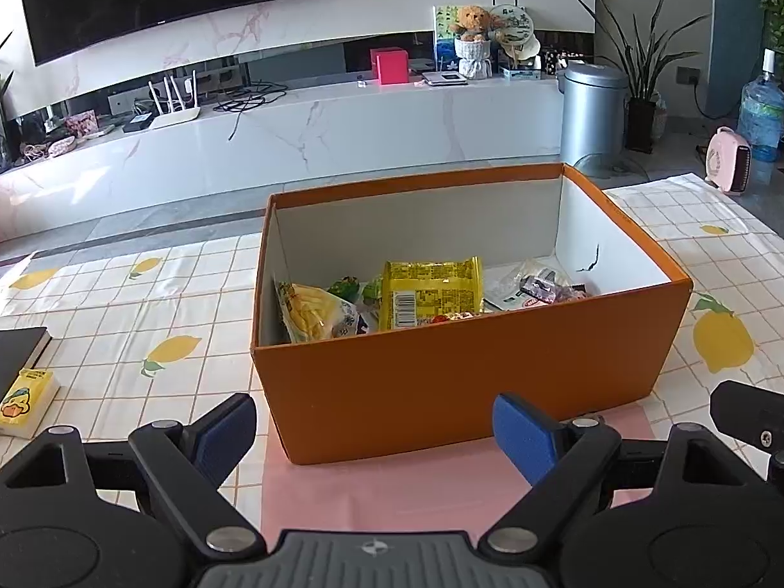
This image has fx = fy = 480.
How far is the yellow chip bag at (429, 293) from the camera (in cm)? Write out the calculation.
Actual span ≈ 8.5 cm
Edges: (382, 296), (483, 290)
Span in pixels = √((483 - 382)² + (296 - 290)²) = 101 px
Distance = focal length × actual span / span in pixels = 480 × 8.5 / 101 = 40.4 cm
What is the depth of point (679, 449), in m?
0.078
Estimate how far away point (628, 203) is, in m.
0.606
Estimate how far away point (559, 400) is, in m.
0.320
